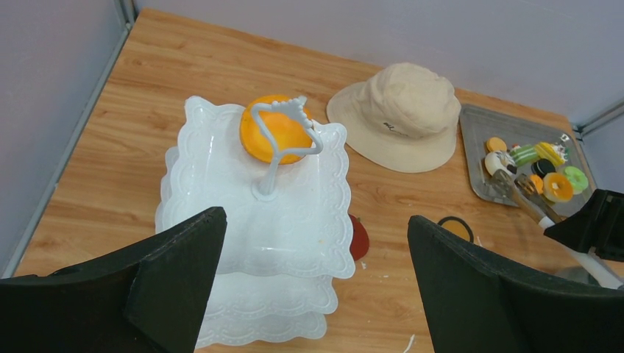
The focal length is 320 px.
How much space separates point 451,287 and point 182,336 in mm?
89

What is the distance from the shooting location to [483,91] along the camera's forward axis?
0.811 meters

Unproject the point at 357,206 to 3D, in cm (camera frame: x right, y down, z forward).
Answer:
(7.2, 4.8, 57.8)

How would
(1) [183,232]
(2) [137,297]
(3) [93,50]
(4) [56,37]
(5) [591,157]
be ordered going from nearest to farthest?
(2) [137,297] → (1) [183,232] → (4) [56,37] → (3) [93,50] → (5) [591,157]

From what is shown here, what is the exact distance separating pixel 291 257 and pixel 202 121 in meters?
0.134

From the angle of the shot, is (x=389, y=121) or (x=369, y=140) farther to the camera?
(x=369, y=140)

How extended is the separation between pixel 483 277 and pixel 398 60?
29.12 inches

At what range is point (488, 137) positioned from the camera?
75.1 centimetres

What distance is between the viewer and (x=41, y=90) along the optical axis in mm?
449

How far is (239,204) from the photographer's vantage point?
25.2 centimetres

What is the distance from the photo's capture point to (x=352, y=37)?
0.688 meters

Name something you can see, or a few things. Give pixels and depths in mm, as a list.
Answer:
- stand (221, 169): 257 mm

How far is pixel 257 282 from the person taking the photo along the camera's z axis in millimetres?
351

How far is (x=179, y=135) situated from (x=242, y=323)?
0.956 ft

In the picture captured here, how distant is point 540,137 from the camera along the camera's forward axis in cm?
79.8

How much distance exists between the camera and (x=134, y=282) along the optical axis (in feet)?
0.250

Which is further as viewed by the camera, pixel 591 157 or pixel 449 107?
pixel 591 157

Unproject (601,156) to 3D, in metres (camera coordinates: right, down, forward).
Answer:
(0.777, -0.065, 0.858)
